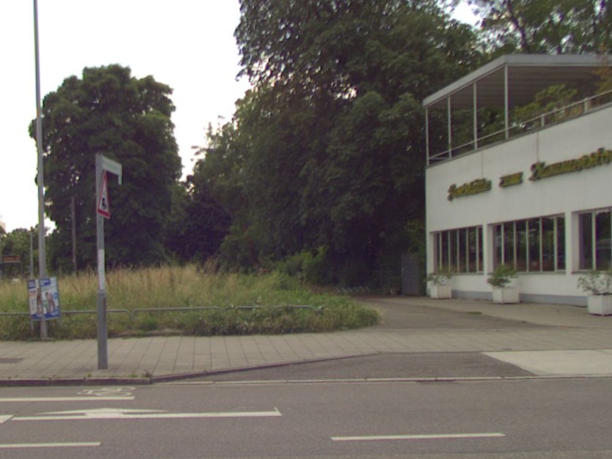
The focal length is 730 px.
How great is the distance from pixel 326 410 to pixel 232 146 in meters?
48.3

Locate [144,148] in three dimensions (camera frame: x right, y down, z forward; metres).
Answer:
(-14.00, -6.97, 63.14)

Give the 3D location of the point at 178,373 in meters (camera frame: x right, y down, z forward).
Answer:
(-1.95, 2.16, 11.07)

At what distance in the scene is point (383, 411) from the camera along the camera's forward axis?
8020 millimetres

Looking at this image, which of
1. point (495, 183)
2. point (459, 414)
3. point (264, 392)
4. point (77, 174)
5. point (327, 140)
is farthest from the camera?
point (77, 174)

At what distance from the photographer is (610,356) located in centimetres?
1296

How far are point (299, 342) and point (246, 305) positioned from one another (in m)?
2.64

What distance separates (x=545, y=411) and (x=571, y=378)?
3.34 m

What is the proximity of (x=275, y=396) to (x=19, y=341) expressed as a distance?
7.97 m

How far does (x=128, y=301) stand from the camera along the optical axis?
17.6 m

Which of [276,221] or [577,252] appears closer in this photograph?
[577,252]

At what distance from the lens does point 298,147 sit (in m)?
35.9

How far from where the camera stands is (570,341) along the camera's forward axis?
49.3 feet

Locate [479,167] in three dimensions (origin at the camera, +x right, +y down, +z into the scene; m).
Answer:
(5.38, -1.91, 25.63)

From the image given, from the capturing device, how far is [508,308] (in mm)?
22111

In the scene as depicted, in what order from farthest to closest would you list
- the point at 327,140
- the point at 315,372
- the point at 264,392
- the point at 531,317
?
the point at 327,140
the point at 531,317
the point at 315,372
the point at 264,392

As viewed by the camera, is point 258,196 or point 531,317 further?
point 258,196

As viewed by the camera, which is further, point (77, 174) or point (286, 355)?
point (77, 174)

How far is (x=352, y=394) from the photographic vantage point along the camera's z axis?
960 centimetres

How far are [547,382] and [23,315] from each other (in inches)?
447

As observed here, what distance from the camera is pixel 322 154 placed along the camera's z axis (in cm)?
3554

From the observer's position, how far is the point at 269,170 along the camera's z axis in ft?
115

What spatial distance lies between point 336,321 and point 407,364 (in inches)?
160
